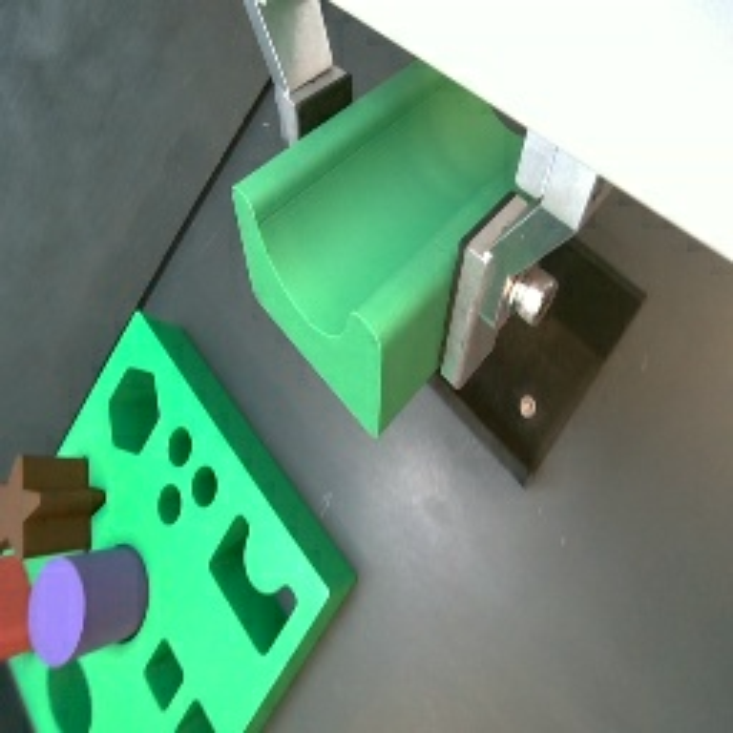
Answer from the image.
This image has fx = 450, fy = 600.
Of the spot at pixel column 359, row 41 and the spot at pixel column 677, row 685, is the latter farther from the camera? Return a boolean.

false

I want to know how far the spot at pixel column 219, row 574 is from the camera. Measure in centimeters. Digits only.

31.1

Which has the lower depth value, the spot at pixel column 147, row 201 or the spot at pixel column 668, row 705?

spot at pixel column 668, row 705

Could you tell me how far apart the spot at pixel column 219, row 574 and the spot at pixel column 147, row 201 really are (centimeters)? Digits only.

25.1

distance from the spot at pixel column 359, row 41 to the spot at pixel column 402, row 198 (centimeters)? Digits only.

28.2

